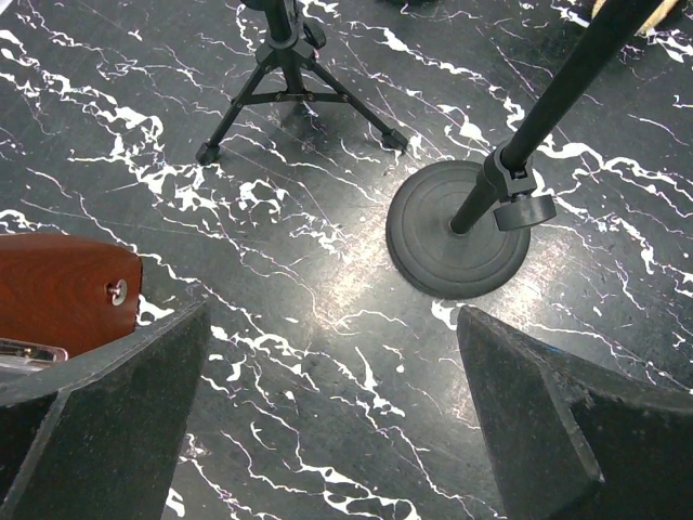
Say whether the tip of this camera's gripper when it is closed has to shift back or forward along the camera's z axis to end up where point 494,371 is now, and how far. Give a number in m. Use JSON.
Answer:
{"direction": "back", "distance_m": 0.033}

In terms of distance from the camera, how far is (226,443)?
1.100 feet

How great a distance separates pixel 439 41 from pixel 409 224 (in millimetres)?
181

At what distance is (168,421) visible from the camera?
115 millimetres

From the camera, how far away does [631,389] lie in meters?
0.076

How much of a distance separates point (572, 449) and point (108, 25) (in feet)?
1.634

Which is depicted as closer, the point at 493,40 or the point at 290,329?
the point at 290,329

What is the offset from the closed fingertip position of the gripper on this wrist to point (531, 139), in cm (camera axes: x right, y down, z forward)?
(8.4, -7.1, 3.1)

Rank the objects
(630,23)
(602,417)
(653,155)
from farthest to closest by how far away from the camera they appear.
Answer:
(653,155) > (630,23) > (602,417)

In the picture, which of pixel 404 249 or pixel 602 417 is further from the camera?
pixel 404 249

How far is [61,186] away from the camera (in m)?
0.380

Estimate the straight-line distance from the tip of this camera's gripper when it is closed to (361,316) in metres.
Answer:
0.199

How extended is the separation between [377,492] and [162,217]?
287mm

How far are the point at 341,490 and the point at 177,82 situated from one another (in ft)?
1.249

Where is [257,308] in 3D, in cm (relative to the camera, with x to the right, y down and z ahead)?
(-6.7, 3.7, 35.2)

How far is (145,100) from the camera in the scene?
39.0 centimetres

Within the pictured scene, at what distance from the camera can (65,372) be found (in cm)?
8.5

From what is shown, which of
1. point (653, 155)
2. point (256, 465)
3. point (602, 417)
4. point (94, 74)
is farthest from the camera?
point (94, 74)

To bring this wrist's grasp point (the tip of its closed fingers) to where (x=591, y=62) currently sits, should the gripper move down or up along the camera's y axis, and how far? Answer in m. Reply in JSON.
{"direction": "up", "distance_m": 0.081}

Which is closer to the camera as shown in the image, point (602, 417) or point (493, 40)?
point (602, 417)

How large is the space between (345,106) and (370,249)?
13.2cm

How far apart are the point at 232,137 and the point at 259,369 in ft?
0.672

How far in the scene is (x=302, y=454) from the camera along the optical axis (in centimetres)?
33.1

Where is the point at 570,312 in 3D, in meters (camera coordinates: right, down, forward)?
(0.186, 0.039, 0.338)

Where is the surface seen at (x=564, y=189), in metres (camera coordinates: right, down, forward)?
(0.190, -0.063, 0.354)

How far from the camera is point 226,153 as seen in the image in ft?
1.236

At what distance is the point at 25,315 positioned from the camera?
25.6 centimetres
